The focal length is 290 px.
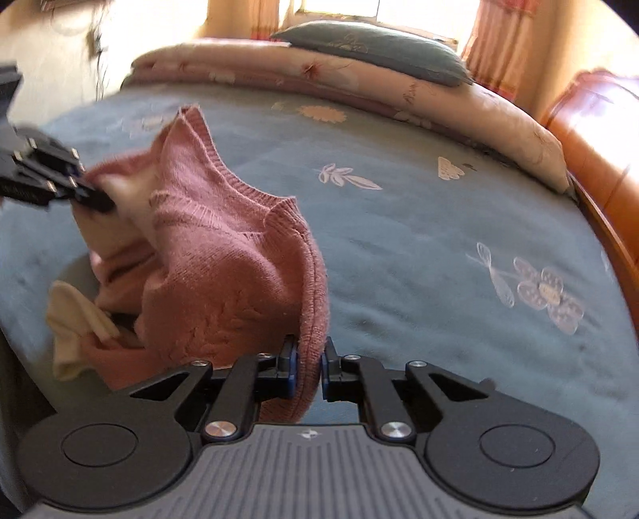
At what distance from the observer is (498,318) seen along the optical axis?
1.036 feet

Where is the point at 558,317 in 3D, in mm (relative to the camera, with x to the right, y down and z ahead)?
(373, 66, 326)

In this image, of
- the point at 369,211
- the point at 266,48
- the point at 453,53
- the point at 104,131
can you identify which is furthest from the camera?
the point at 266,48

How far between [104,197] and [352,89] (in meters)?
0.84

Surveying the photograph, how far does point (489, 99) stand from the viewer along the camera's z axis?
0.71 meters

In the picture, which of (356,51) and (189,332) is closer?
(189,332)

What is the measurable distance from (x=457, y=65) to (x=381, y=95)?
28.3 cm

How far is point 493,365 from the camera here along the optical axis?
268mm

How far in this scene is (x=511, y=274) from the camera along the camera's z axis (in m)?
0.38

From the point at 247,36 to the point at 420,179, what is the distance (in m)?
2.50

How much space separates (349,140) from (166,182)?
554 millimetres

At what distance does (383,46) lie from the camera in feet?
2.40

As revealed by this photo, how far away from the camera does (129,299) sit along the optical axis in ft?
0.69

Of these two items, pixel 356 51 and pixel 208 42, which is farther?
pixel 208 42

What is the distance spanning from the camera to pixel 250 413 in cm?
6.7

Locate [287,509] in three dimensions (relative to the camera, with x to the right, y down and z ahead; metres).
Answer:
(-0.004, 0.037, 0.036)

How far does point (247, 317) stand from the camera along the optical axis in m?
0.14
